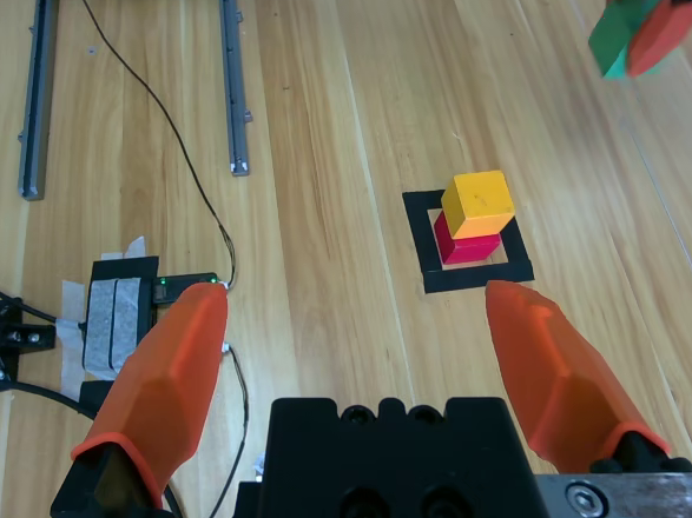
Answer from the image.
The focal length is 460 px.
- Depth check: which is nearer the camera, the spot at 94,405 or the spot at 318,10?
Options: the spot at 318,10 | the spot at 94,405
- the spot at 94,405
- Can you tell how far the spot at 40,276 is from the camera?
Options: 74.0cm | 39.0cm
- 39.0cm
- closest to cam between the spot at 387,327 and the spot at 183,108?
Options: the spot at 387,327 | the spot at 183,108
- the spot at 387,327
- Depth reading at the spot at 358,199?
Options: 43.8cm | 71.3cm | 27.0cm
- 43.8cm
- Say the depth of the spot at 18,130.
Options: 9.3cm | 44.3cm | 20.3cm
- 44.3cm
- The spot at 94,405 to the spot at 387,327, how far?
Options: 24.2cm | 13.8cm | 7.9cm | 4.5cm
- 24.2cm
